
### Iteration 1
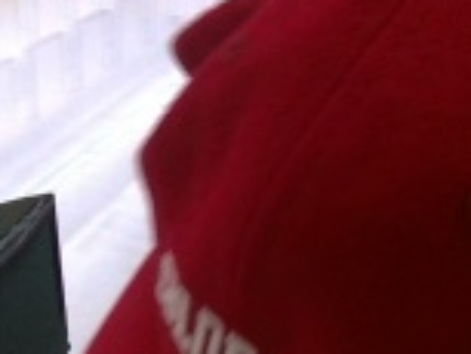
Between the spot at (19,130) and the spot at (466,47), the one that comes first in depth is the spot at (466,47).

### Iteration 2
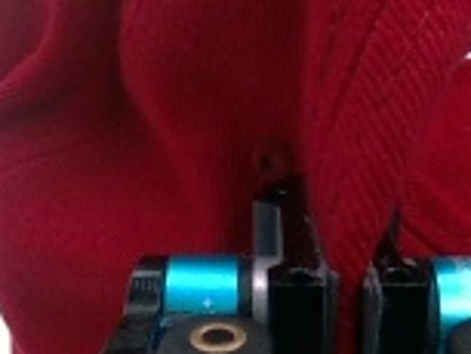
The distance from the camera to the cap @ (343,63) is 4 in.
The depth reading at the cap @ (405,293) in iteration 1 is 5 in.
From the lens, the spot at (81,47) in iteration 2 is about 6 in away.
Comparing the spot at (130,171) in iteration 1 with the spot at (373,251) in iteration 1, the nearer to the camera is the spot at (373,251) in iteration 1.
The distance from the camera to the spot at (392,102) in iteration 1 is 5 in.
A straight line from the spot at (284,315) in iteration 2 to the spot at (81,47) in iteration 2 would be 3 in long.
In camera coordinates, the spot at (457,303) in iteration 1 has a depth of 5 in.
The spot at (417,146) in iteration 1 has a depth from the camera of 5 in.
